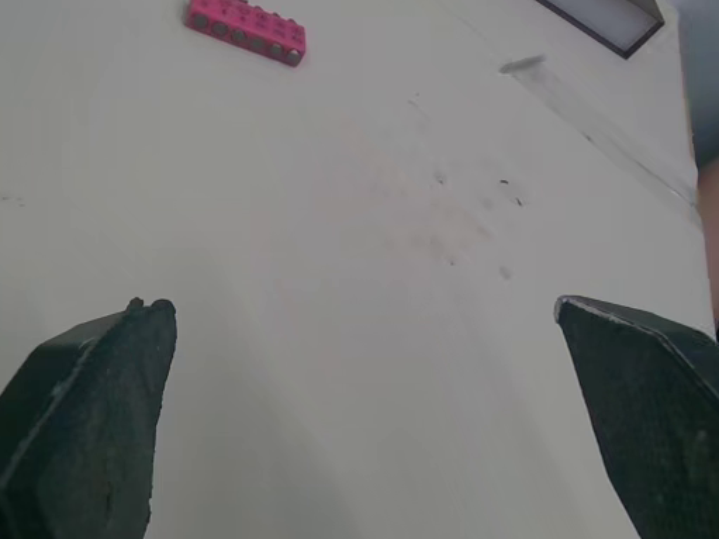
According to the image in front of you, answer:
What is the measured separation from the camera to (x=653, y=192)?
0.343m

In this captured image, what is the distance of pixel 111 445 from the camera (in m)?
0.069

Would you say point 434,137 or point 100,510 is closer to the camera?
point 100,510

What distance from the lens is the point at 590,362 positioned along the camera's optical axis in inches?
3.70

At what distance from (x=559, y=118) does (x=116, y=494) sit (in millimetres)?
320

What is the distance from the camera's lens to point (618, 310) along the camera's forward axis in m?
0.088

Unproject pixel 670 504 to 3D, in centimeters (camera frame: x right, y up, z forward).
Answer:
(4.0, -3.0, 7.2)

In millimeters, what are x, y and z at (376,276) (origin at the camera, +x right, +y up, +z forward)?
(5, -2, 186)

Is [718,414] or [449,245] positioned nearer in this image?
[718,414]

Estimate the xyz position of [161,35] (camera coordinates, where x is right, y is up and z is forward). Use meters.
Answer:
(-0.071, 0.084, 0.192)

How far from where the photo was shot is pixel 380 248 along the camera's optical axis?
0.195 metres

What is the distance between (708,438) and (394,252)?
0.455 ft

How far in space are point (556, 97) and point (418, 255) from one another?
19.8 cm

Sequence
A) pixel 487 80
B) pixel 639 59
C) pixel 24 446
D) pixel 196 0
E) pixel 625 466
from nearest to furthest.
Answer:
pixel 24 446 → pixel 625 466 → pixel 196 0 → pixel 487 80 → pixel 639 59

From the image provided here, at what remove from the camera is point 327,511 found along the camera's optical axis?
12.7 centimetres

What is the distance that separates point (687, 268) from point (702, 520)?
288mm

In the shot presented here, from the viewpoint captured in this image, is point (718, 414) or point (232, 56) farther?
point (232, 56)

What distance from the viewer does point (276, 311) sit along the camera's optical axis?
15.4 cm

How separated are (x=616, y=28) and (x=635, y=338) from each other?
47.7cm

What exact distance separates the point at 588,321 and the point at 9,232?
0.129 metres

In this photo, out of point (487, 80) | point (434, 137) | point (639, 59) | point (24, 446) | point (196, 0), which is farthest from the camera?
point (639, 59)

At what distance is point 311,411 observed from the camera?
0.464 ft

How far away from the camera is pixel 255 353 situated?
142mm
